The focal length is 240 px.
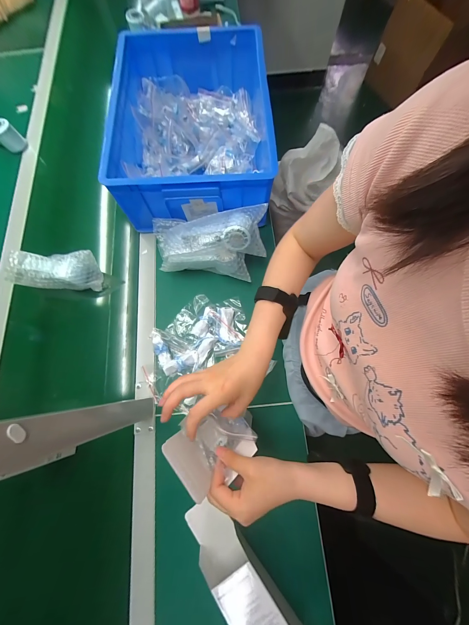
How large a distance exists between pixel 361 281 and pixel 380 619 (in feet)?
2.507

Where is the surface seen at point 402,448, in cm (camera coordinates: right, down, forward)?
(13.8, 11.2, 19.5)

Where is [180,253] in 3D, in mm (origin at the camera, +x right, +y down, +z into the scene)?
(-106, -118, 471)

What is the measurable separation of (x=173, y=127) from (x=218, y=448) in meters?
0.707

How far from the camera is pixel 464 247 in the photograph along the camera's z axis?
134 millimetres

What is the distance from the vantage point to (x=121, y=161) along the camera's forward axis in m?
0.487

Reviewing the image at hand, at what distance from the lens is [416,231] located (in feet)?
0.478

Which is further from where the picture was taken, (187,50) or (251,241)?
(187,50)

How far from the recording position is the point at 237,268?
522 mm

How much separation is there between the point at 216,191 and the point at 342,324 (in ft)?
1.216

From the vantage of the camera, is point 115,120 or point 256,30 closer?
point 115,120

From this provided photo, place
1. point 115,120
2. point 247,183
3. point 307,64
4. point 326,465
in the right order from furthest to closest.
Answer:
point 307,64, point 115,120, point 247,183, point 326,465

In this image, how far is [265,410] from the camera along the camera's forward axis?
0.484 m

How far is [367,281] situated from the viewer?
20.6 centimetres

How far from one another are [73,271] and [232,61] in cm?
68.2

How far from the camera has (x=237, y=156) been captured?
603mm

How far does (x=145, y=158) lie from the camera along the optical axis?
1.986 ft

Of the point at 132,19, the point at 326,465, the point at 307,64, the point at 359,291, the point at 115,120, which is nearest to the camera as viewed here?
the point at 359,291

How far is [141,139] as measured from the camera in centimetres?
59.3

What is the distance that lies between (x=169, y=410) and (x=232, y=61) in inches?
33.92

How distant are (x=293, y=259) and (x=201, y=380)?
21.9 centimetres

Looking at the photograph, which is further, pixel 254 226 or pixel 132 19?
pixel 132 19

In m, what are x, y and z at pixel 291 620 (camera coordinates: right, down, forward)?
(0.084, 0.456, 0.350)
